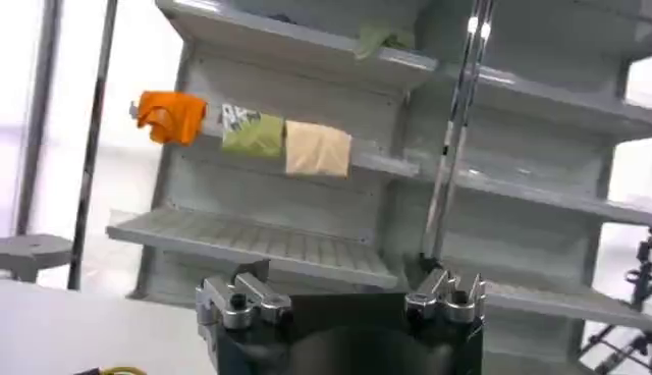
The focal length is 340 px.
* **camera range to the surface at (573, 23):** 1.25 meters
* **more remote of the surface at (537, 345) and the surface at (527, 40):** the surface at (537, 345)
* **distance between the surface at (573, 23) and the surface at (527, 40):** 0.20 meters
* **d(the surface at (537, 345), the surface at (303, 172)):** 1.33 meters
* **measured depth of the surface at (148, 75):** 1.37 meters
* **distance from camera to the surface at (165, 338):** 0.42 meters
* **Euclidean distance the surface at (148, 75) to the surface at (165, 338):** 1.28 meters
